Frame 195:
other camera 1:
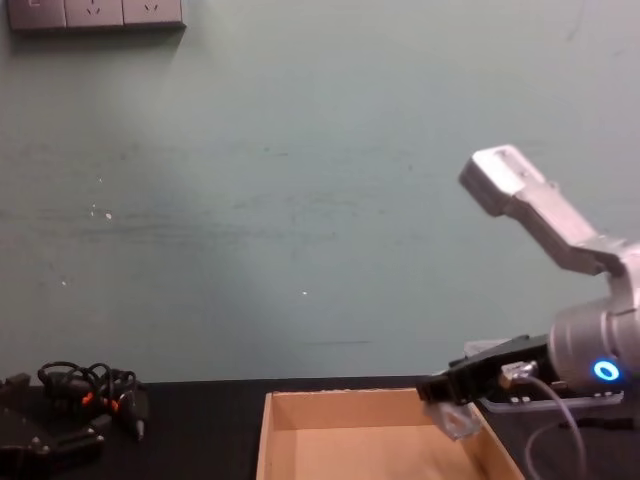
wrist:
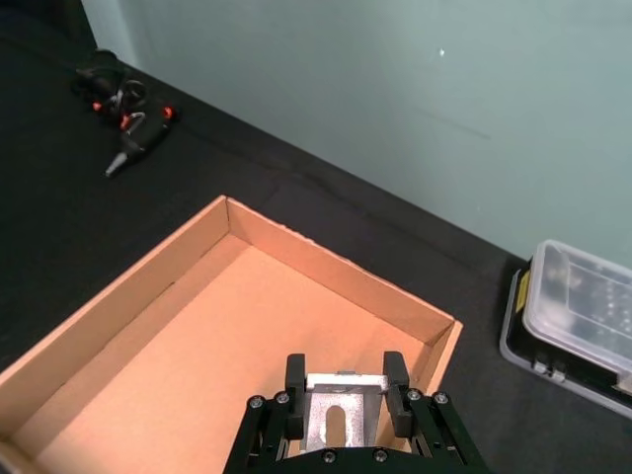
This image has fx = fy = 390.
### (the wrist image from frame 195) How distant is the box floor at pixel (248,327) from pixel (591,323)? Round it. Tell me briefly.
Somewhere around 23 cm.

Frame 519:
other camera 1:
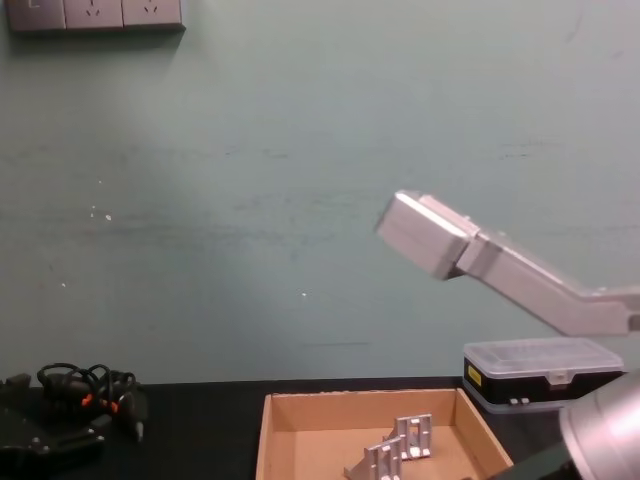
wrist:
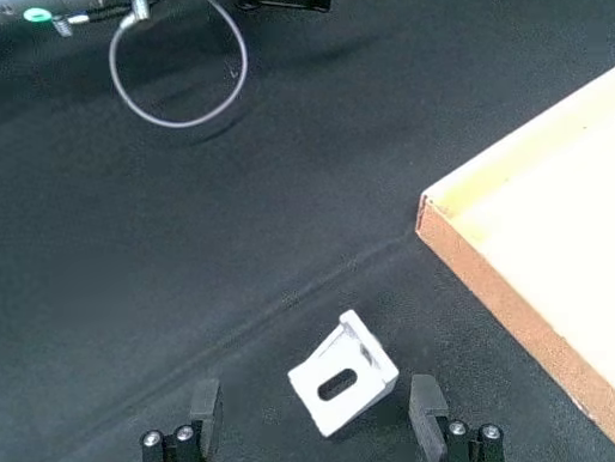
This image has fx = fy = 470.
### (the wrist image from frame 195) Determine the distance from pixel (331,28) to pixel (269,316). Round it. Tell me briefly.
It comes to 51 cm.

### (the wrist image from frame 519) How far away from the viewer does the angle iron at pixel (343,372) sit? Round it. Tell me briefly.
Roughly 24 cm.

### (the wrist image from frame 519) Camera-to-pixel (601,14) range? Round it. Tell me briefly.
It's 35 cm away.

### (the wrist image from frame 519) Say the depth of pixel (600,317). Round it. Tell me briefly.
Roughly 24 cm.

